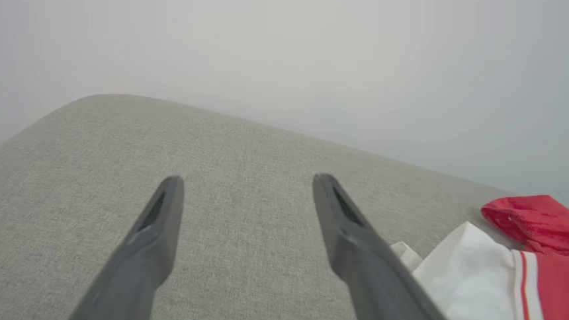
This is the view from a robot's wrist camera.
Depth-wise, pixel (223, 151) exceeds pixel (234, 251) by 11.4 cm.
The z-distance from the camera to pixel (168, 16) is 51.9 cm.
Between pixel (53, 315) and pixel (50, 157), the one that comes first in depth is pixel (53, 315).
